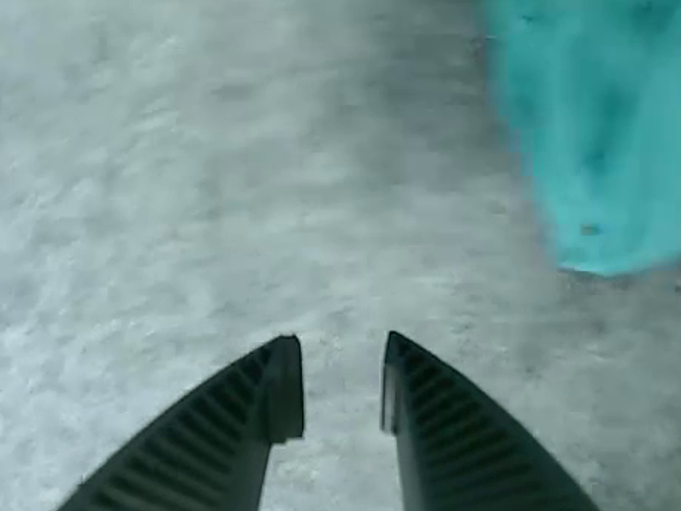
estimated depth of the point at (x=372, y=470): 0.20 meters
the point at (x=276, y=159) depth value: 0.17 meters
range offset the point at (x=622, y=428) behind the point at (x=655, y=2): 0.06 meters
